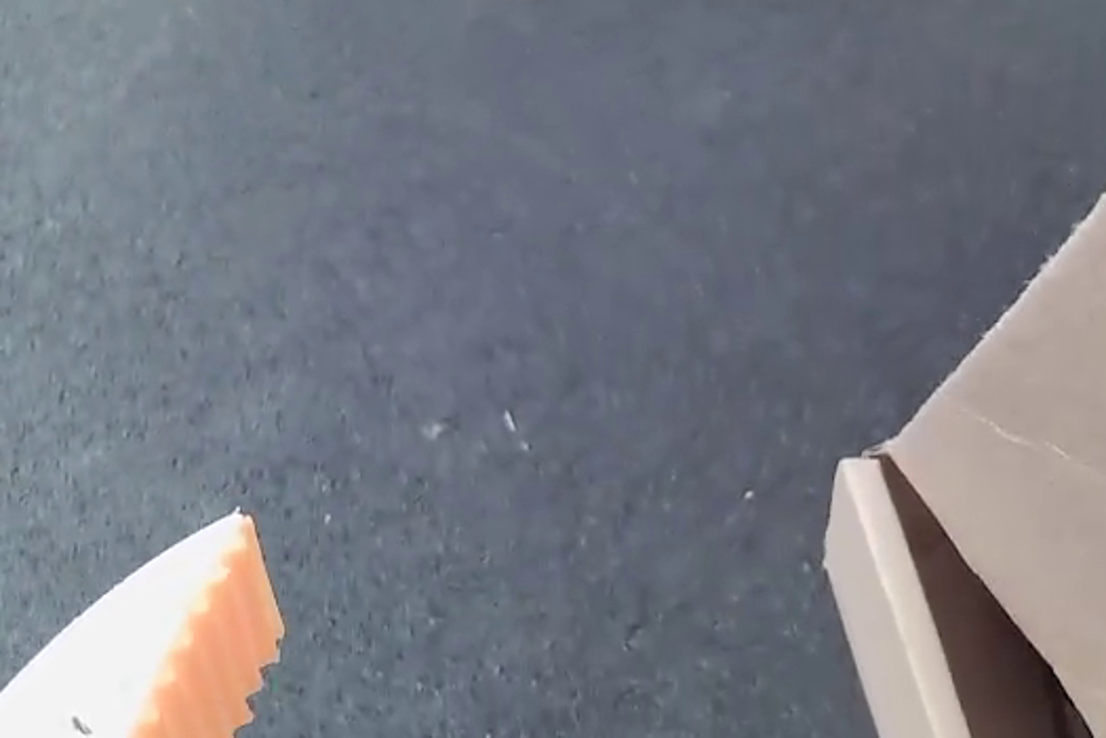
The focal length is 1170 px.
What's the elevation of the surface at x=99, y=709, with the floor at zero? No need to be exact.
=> Roughly 17 cm.
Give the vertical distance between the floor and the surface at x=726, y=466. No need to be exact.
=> Roughly 0 cm.
